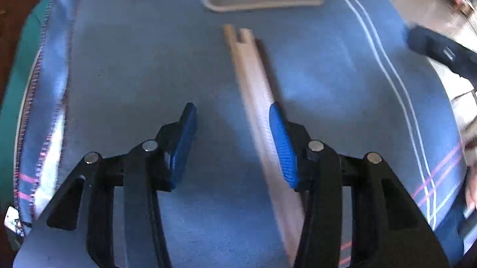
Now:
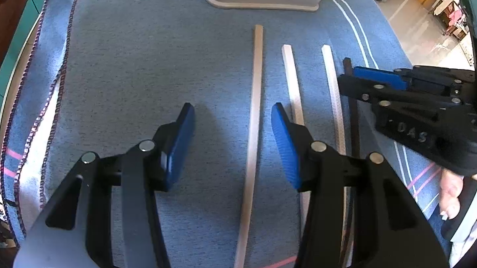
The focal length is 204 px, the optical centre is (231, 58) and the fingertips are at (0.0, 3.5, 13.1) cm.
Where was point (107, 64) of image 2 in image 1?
[110, 78]
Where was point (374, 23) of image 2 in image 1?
[381, 10]
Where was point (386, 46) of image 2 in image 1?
[396, 33]
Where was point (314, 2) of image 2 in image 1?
out of view
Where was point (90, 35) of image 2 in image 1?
[90, 53]
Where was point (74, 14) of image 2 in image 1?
[73, 36]
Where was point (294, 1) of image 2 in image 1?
out of view
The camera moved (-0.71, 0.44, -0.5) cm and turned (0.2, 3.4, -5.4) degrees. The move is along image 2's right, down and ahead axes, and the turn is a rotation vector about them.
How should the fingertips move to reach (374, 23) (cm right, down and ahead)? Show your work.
Match in image 1: (381, 10)
Lens distortion: too large to triangulate
Depth by eye ≈ 22.2 cm
Right of the camera ≈ 19.3 cm
Down from the camera ≈ -4.8 cm
From the fingertips = (right, down, depth) - fingertips = (19.3, -4.8, 22.2) - (0.0, 3.5, 13.1) = (19.3, -8.3, 9.1) cm
Between the fingers? no
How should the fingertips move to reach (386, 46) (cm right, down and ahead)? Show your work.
Match in image 1: (396, 33)
Lens distortion: too large to triangulate
Depth by eye ≈ 20.3 cm
Right of the camera ≈ 19.7 cm
Down from the camera ≈ -1.5 cm
From the fingertips = (right, down, depth) - fingertips = (19.7, -1.5, 20.3) - (0.0, 3.5, 13.1) = (19.7, -5.0, 7.2) cm
Between the fingers? no
